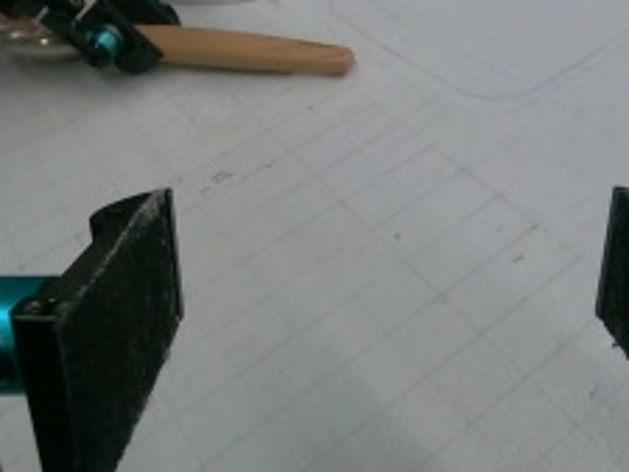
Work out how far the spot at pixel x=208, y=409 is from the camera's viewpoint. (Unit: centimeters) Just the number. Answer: 19.8
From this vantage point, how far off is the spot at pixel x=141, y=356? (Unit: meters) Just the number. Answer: 0.087
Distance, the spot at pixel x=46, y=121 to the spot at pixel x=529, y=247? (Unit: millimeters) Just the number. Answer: 242
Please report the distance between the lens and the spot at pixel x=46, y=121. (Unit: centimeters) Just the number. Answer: 31.0
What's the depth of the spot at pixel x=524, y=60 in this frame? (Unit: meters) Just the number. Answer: 0.286
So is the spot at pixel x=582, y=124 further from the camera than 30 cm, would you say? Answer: nope
